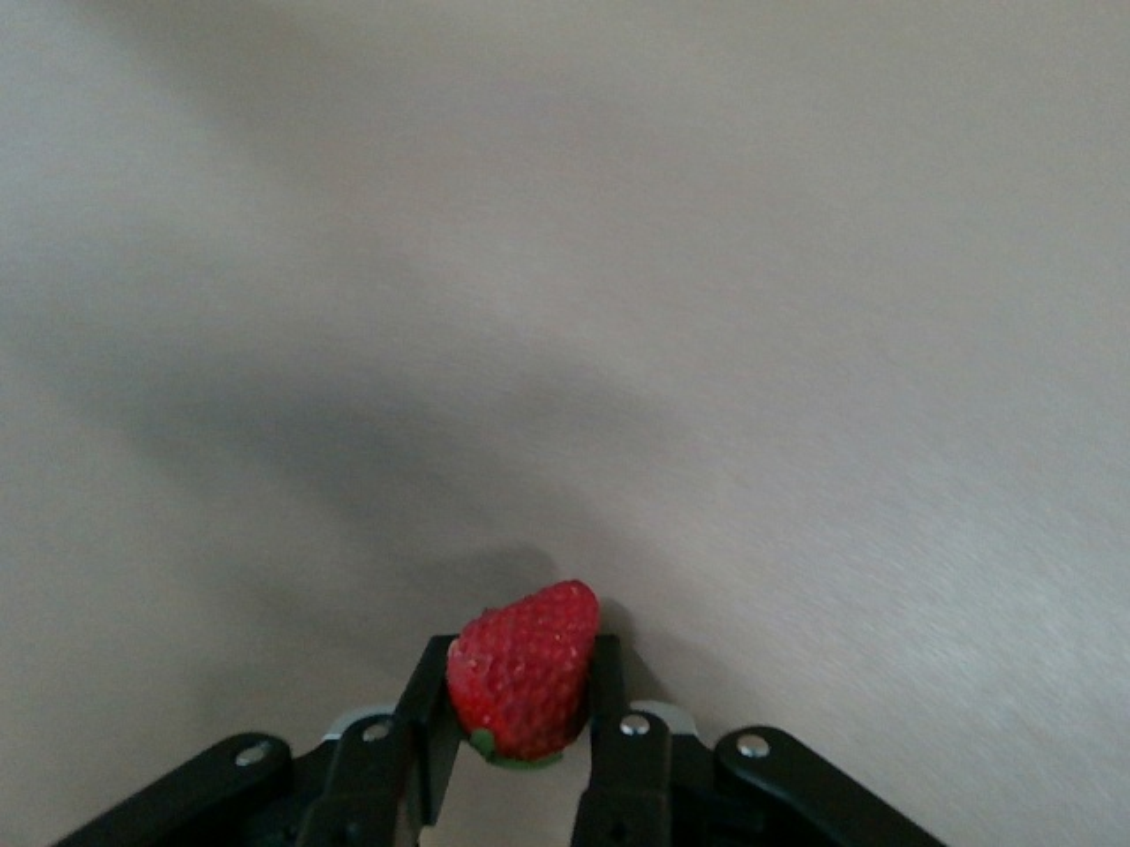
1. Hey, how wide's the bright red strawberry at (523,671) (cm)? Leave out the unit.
2.8
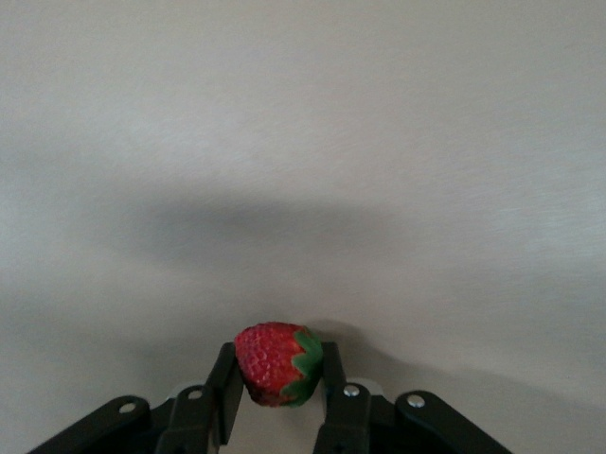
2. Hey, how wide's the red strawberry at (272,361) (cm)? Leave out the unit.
3.2
